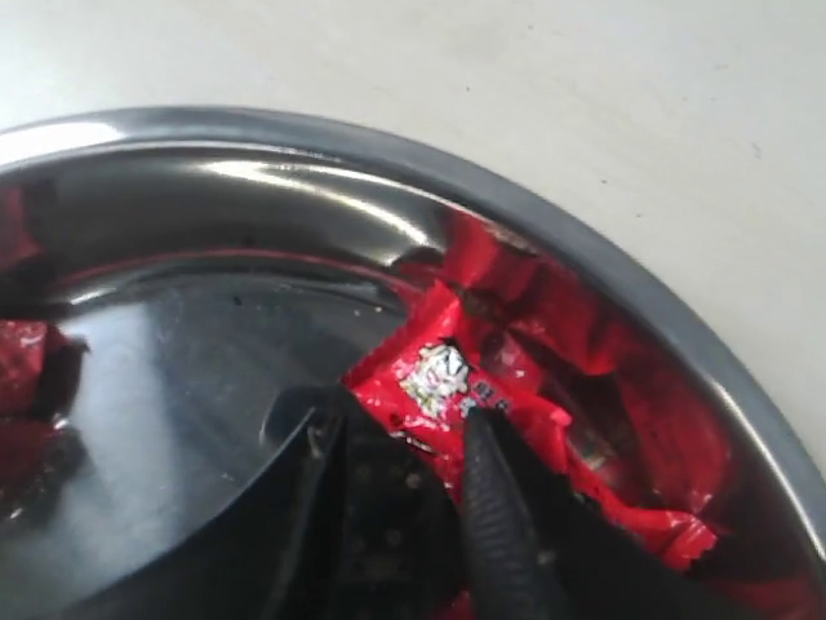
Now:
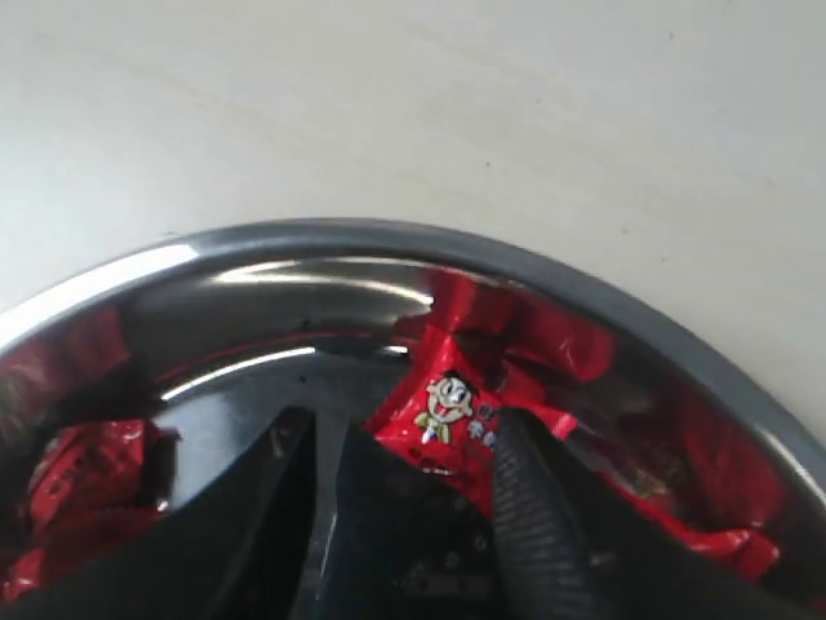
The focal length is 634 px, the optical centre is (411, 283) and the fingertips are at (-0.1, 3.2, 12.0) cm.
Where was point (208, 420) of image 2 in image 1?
[124, 333]
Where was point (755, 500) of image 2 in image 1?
[708, 488]
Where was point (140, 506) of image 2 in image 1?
[33, 420]
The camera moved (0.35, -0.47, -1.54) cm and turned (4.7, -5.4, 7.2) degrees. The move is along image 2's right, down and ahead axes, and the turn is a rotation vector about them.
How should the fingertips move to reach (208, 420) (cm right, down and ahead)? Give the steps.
In image 1: (124, 333)
Lens distortion: small
With the camera's turn undone = (124, 333) rotated by (-4.7, 5.4, -7.2) degrees = (202, 414)
Shift in x = 202 − 208 = -6 px, too small to triangulate
Depth ≈ 15.9 cm
Right of the camera = (x − centre x) × depth / focal length = (208 − 411) × 15.9 / 634 = -5.1 cm
Down from the camera = (y − centre y) × depth / focal length = (420 − 283) × 15.9 / 634 = 3.4 cm
From the fingertips = (right, down, depth) − fingertips = (-5.1, 3.4, 15.9) − (-0.1, 3.2, 12.0) = (-5.0, 0.2, 3.9) cm
Would closing now pinch that exact spot? no
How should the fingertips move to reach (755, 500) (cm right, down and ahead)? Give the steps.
In image 1: (708, 488)
Lens distortion: small
With the camera's turn undone = (708, 488) rotated by (-4.7, 5.4, -7.2) degrees = (824, 513)
Shift in x = 824 − 755 = 69 px
Pixels from centre = 824 − 411 = 413 px
Depth = (focal length × move right − pixels from centre × move ahead) / shift = (634 × 0.35 − 413 × (-1.54)) / 69 = (221.9 − (-636.02)) / 69 = 857.92 / 69 = 12.4 cm
Right of the camera = (x − centre x) × depth / focal length = (755 − 411) × 12.4 / 634 = 6.7 cm
Down from the camera = (y − centre y) × depth / focal length = (500 − 283) × 12.4 / 634 = 4.2 cm
From the fingertips = (right, down, depth) − fingertips = (6.7, 4.2, 12.4) − (-0.1, 3.2, 12.0) = (6.8, 1.0, 0.4) cm
Would closing now pinch that exact spot? no
